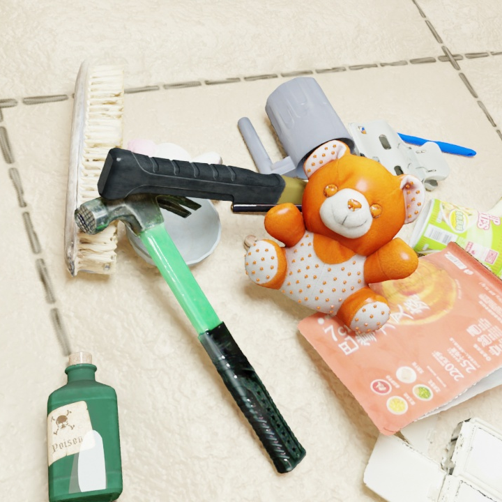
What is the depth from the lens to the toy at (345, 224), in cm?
65.5
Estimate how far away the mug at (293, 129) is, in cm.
81.8
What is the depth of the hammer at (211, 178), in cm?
66.7
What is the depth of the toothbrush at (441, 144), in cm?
91.6
